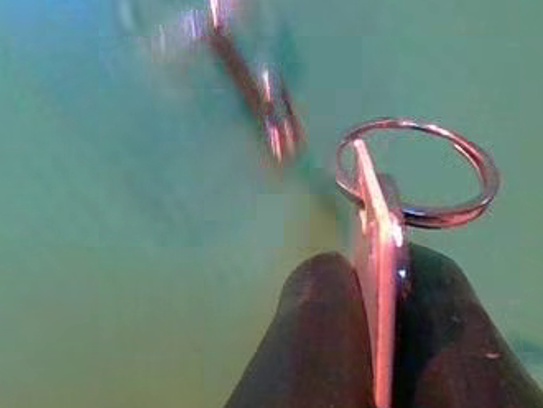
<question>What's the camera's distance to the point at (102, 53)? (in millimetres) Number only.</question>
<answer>111</answer>
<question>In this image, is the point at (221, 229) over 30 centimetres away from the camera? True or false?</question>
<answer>False.</answer>
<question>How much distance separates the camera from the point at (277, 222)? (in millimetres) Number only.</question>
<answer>116</answer>
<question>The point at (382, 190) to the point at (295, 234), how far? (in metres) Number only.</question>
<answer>0.031</answer>
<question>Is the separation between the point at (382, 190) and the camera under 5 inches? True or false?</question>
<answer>True.</answer>
